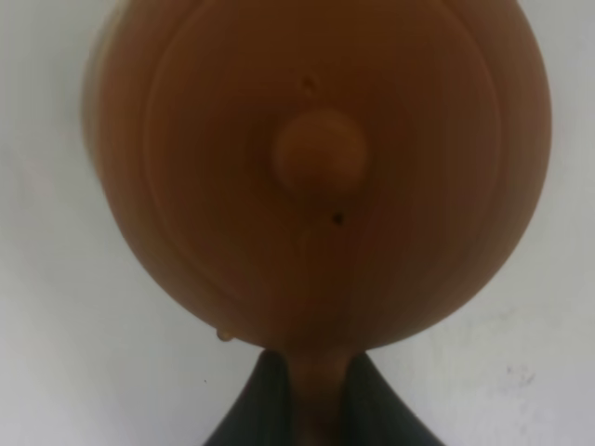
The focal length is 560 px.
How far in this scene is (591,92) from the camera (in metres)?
0.174

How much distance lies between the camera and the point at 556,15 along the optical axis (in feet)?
0.554
